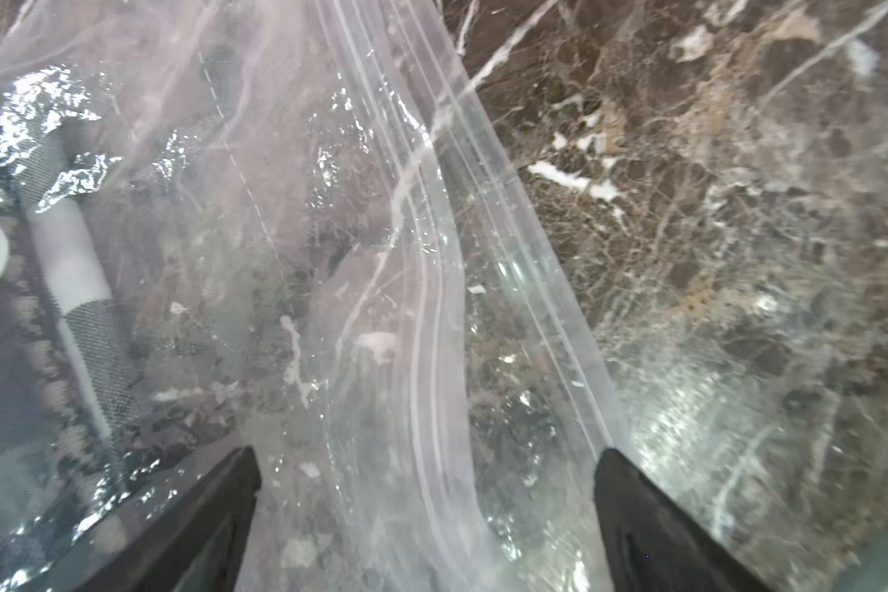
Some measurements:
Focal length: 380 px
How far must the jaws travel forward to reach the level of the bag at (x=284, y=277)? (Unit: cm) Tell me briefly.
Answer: Something like 11.9 cm.
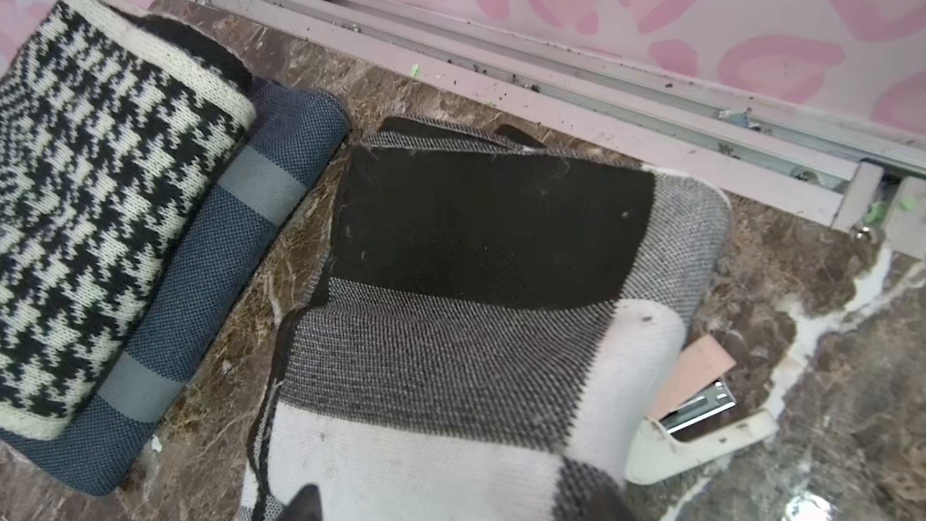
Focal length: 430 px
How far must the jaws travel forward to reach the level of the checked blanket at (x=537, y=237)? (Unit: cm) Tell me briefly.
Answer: Something like 7.5 cm.
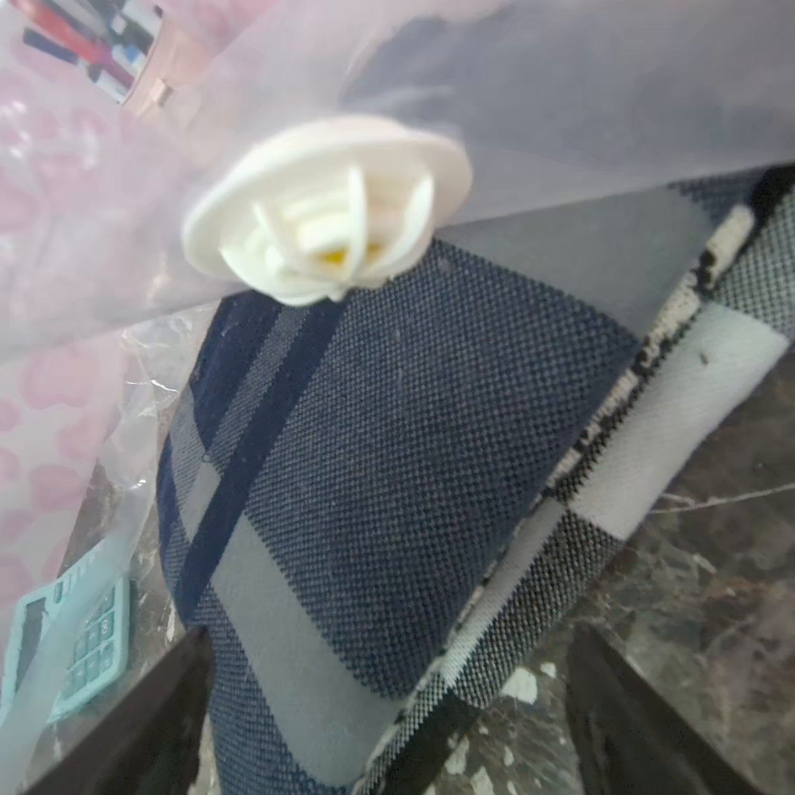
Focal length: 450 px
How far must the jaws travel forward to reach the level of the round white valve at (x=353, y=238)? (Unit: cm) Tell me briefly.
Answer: Something like 2.9 cm.
